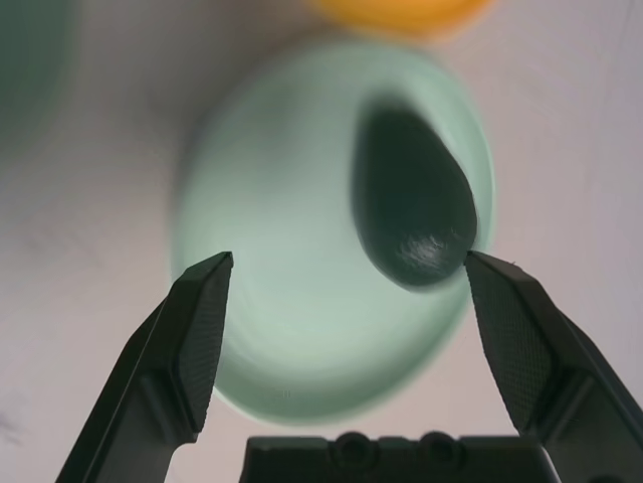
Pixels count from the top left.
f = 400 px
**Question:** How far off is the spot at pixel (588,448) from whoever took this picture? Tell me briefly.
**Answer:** The spot at pixel (588,448) appears at a camera distance of 7.5 cm.

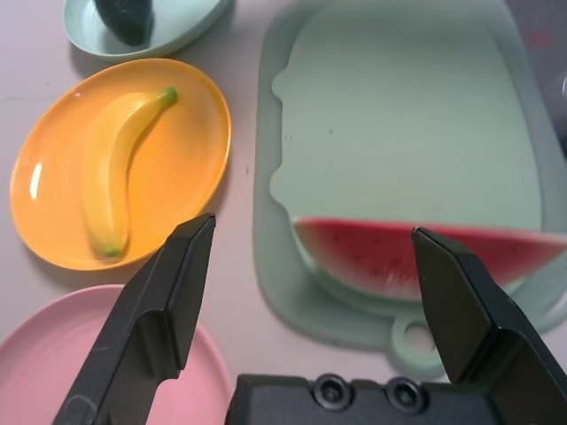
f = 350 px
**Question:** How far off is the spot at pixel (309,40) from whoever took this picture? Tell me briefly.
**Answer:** The spot at pixel (309,40) appears at a camera distance of 30.9 cm.

